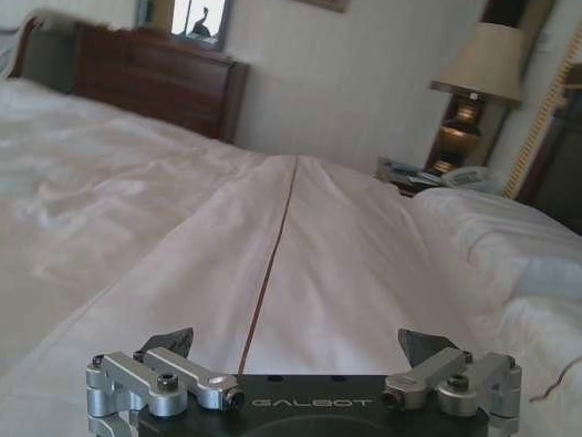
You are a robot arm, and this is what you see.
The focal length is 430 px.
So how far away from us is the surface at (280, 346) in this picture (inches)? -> Approximately 17.5 in.
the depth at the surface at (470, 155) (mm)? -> Looks like 2322 mm.
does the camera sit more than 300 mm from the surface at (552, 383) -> Yes.
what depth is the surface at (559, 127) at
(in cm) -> About 167.7 cm from the camera.
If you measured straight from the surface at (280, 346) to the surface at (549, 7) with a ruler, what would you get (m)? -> My estimate is 2.449 m.
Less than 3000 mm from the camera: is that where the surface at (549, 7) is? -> Yes.
